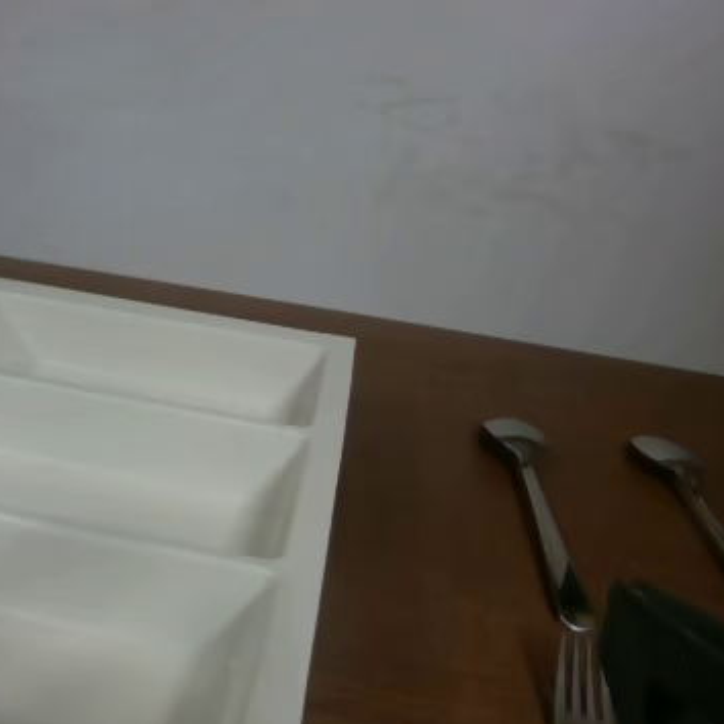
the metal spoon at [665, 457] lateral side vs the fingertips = right
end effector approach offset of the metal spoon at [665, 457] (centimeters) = 32
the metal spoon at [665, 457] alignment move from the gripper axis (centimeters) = right by 27 and down by 17
